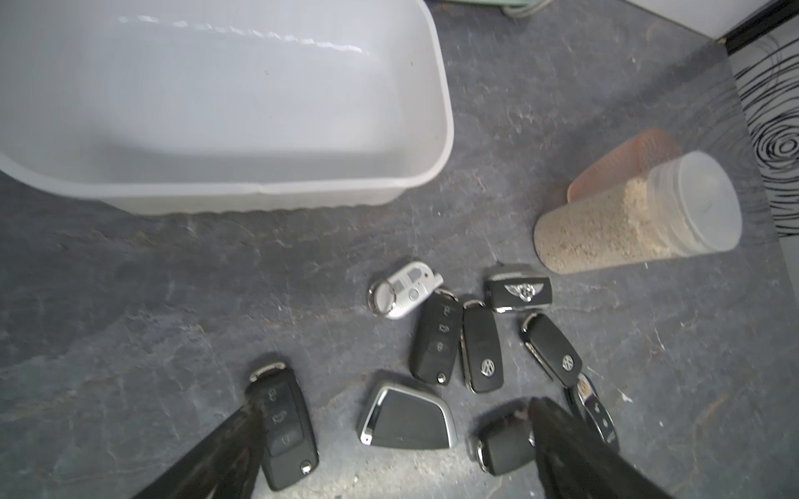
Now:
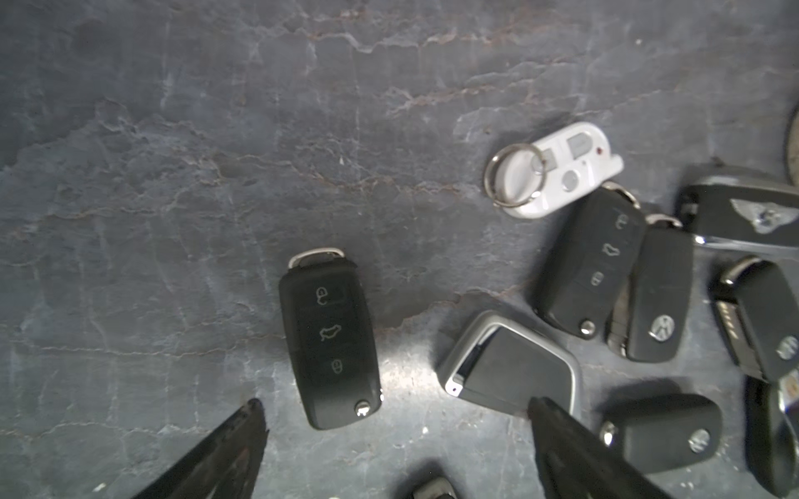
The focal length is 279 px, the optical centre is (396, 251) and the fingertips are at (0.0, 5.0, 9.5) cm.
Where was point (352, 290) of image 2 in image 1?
[292, 387]
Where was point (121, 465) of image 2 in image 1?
out of view
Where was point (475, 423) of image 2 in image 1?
[390, 463]
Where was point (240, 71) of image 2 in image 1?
[215, 270]
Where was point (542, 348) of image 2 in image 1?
[419, 398]
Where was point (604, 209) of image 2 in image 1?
[435, 306]
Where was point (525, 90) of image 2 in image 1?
[383, 248]
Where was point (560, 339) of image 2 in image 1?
[435, 389]
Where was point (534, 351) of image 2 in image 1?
[413, 401]
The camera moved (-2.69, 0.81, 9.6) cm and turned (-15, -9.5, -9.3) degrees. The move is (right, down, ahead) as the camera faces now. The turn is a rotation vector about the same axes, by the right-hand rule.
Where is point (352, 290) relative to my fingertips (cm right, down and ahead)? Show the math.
Match in image 1: (292, 387)
Lens distortion: small
With the camera's turn undone = (292, 387) rotated by (15, 9.5, 9.3) degrees = (336, 289)
Disparity in x = 336 - 352 = -16 px
Pixels from centre = 336 - 396 = -60 px
Depth = (focal length × move right - pixels from centre × move ahead) / disparity = (279 × (-2.69) - (-60) × 9.6) / (-16) = (-750.51 - (-576)) / (-16) = -174.51 / (-16) = 10.9 cm
Right of the camera = (x - centre x) × depth / focal length = (352 - 396) × 10.9 / 279 = -1.7 cm
Down from the camera = (y - centre y) × depth / focal length = (290 - 251) × 10.9 / 279 = 1.5 cm
From the fingertips = (right, down, depth) - fingertips = (-1.7, 1.5, 10.9) - (0.0, 5.0, 9.5) = (-1.7, -3.5, 1.4) cm
Would closing now pinch that exact spot? no
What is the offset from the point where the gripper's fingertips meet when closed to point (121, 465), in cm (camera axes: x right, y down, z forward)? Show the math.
Match in image 1: out of view, so can't triangulate
Estimated depth ≈ 11.8 cm
Right of the camera ≈ -11.7 cm
Down from the camera ≈ 8.5 cm
From the fingertips = (right, down, depth) - fingertips = (-11.7, 8.5, 11.8) - (0.0, 5.0, 9.5) = (-11.7, 3.5, 2.3) cm
Would closing now pinch that exact spot? no
